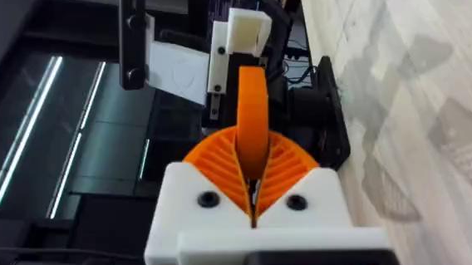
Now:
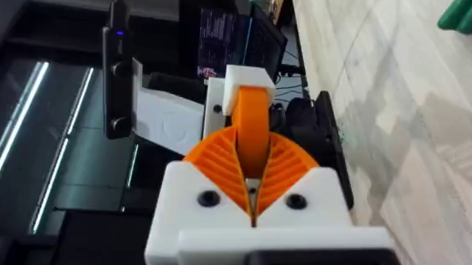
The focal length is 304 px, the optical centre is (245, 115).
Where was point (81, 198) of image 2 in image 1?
[94, 186]
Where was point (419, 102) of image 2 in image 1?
[407, 44]
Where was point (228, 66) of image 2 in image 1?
[231, 9]
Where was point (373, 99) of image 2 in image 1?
[368, 52]
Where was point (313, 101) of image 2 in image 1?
[315, 67]
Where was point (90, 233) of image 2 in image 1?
[105, 216]
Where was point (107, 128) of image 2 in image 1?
[123, 78]
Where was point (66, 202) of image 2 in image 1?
[81, 190]
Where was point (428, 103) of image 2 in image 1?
[415, 43]
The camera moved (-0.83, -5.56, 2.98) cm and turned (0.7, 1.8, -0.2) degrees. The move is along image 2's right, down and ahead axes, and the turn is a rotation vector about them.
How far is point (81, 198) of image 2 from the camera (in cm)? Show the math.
In image 1: (94, 186)
Lens distortion: small
Without the rotation = (94, 186) rotated by (-0.7, -1.8, 0.2) degrees = (81, 191)
Parallax in y = 191 - 198 = -7 px, too small to triangulate
Depth by eye ~ 263.6 cm
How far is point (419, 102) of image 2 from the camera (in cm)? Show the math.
In image 1: (407, 44)
Lens distortion: small
Without the rotation = (407, 44) rotated by (-0.7, -1.8, 0.2) degrees = (395, 50)
Parallax in y = 50 - 102 = -52 px
Pixels from centre = 50 - 115 = -65 px
Depth = (focal length * move down - pixels from centre * move ahead) / parallax = (304 * (-5.56) - (-65) * 2.98) / (-52) = (-1690.24 - (-193.7)) / (-52) = -1496.54 / (-52) = 28.8 cm
